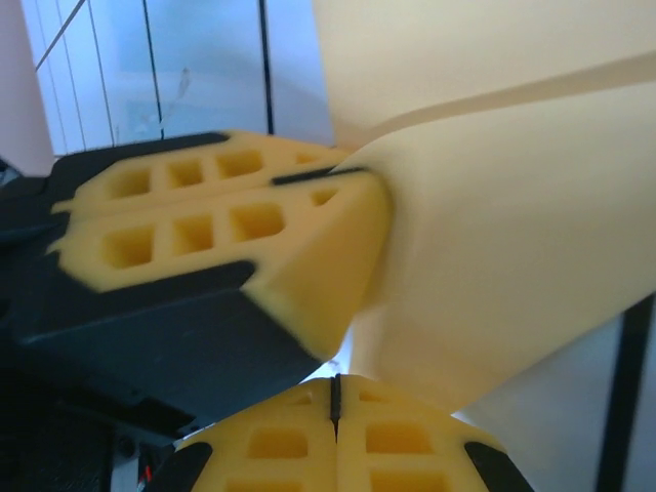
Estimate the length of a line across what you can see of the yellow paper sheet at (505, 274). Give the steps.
Physical span ≈ 5.1 cm
Edges: (498, 110), (510, 375)
Span in the image = √((510 - 498)² + (375 - 110)²) = 265 px
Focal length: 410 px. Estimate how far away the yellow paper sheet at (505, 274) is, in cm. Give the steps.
Depth = focal length · physical span / span in the image = 410 · 5.1 / 265 = 7.9 cm
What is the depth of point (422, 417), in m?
0.07
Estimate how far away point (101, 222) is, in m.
0.08
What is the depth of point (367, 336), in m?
0.11
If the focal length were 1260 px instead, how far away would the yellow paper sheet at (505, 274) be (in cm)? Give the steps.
Depth = focal length · physical span / span in the image = 1260 · 5.1 / 265 = 24.2 cm
